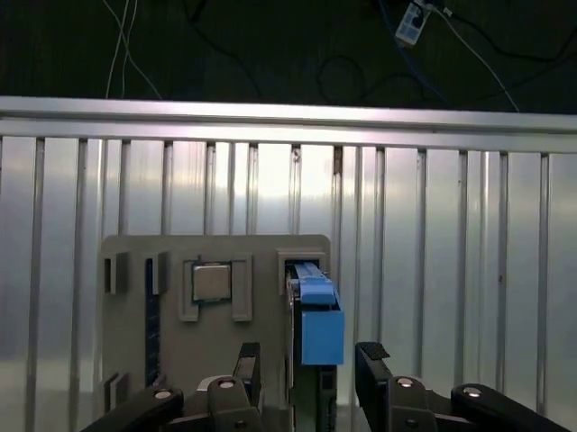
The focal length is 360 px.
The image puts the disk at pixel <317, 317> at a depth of 17.5 centimeters.
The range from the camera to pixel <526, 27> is 119.7 centimeters.
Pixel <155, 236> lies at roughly 32.6 centimeters from the camera.
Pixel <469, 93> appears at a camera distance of 118.8 centimeters.
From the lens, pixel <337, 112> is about 33.8 centimeters away.
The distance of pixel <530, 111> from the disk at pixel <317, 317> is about 137.5 centimeters.
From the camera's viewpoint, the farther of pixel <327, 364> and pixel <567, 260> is pixel <567, 260>.
